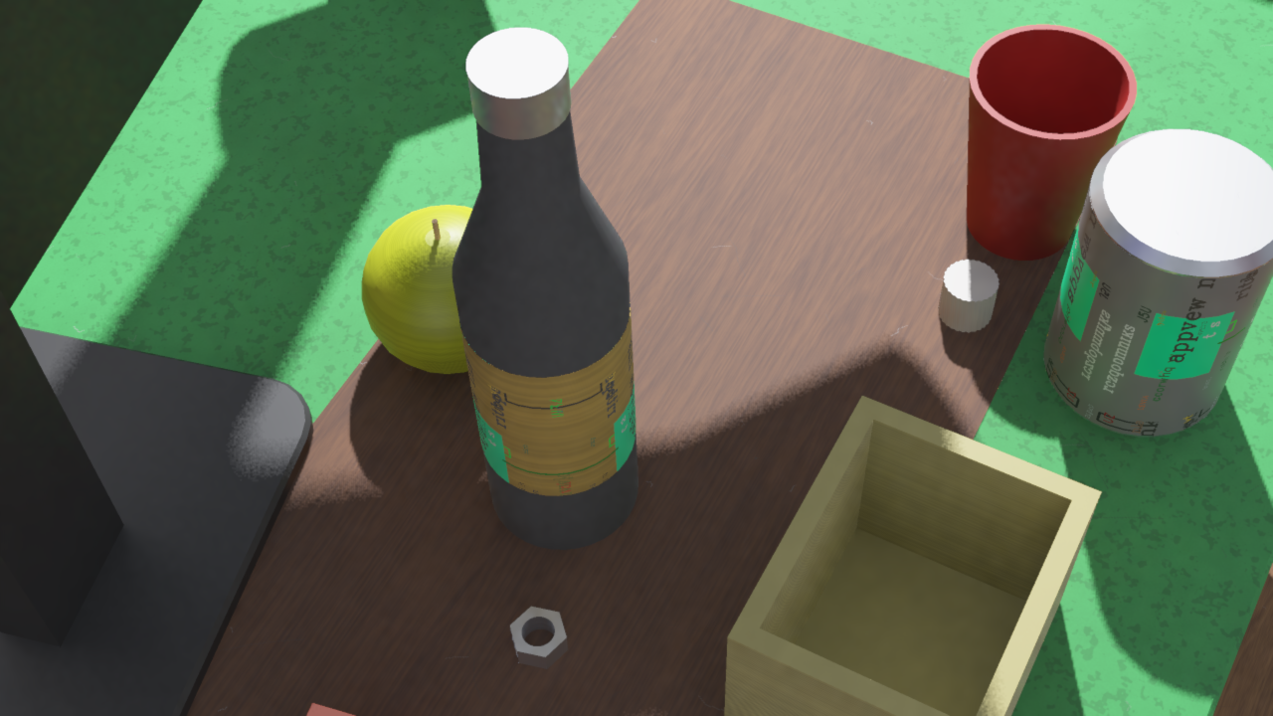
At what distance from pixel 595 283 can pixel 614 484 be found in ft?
0.382

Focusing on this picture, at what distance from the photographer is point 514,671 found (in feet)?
2.035

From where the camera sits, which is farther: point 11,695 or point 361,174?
point 361,174

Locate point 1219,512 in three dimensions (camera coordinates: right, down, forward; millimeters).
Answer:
(232, 61, 655)

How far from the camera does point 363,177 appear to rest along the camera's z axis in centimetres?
77.6

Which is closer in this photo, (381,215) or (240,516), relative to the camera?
(240,516)

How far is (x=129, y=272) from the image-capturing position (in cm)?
74.5

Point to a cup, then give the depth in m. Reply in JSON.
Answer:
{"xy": [1032, 167], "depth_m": 0.677}

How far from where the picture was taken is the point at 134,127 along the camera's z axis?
0.800 metres

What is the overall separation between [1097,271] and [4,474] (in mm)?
399

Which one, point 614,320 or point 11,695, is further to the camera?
point 11,695

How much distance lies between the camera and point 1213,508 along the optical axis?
25.82 inches

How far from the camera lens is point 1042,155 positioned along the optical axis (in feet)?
2.196

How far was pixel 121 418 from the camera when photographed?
68.3 cm

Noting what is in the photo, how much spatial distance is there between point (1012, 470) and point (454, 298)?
229 millimetres

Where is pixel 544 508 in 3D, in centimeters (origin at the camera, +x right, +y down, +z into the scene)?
(-3.5, 5.7, 62.8)

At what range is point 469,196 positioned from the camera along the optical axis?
0.767m

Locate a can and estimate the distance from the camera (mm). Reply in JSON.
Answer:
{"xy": [1162, 281], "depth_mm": 598}

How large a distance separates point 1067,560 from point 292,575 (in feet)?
0.970
